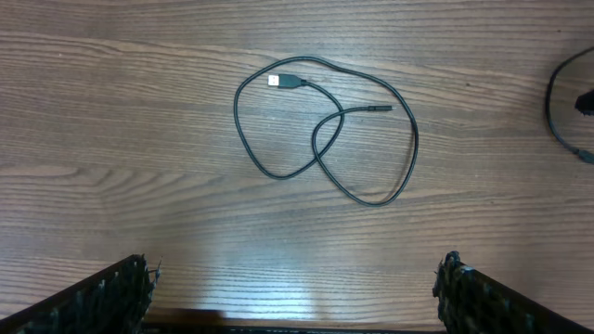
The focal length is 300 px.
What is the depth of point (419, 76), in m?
0.39
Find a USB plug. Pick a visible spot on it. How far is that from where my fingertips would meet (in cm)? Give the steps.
Where the fingertips would meet: pixel (295, 274), depth: about 9.5 cm
USB plug: pixel (281, 80), depth: about 37.5 cm
Forward = object depth - fingertip depth = 37.5 - 9.5 = 28.0 cm
Right of the fingertips: about -1.9 cm
Down from the fingertips: about -14.2 cm
Straight-line distance = sqrt(forward^2 + right^2 + down^2) = sqrt(28.0^2 + (-1.9)^2 + (-14.2)^2) = 31.5 cm
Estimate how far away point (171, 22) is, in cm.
37.1
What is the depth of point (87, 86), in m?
0.37
